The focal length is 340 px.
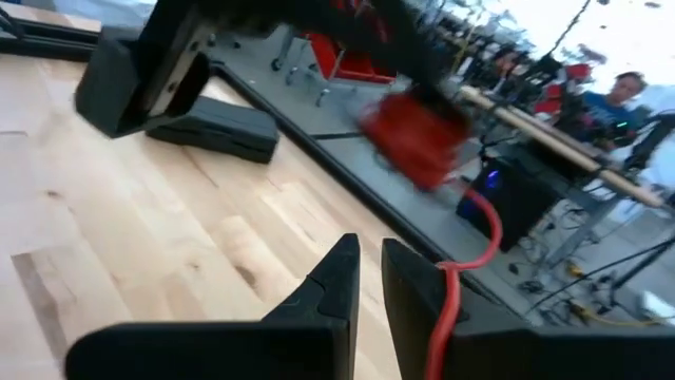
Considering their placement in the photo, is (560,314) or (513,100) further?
(513,100)

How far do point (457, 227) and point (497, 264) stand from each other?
0.355 meters

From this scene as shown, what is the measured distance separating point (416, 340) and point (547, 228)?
9.161 ft

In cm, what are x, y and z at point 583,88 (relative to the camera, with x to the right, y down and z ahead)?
(199.1, -84.5, 275.3)

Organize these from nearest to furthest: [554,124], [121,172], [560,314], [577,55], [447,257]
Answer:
1. [121,172]
2. [447,257]
3. [560,314]
4. [554,124]
5. [577,55]

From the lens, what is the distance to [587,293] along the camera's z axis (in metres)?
2.244

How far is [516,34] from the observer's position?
3823 mm

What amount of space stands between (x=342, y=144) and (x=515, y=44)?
262.9 centimetres

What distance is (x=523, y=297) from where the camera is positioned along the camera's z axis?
189.7 centimetres

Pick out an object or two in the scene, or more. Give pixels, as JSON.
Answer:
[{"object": "loose red cord", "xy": [451, 301]}]

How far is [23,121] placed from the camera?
1.100 ft

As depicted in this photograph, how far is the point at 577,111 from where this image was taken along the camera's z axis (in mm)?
2559

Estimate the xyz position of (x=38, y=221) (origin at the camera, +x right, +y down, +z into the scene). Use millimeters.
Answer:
(-230, 22, 259)

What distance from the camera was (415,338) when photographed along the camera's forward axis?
0.074m

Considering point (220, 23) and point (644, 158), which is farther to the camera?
point (644, 158)

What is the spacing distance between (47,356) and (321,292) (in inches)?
8.70

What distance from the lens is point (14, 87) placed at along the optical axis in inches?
14.56

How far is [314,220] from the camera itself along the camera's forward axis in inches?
16.12
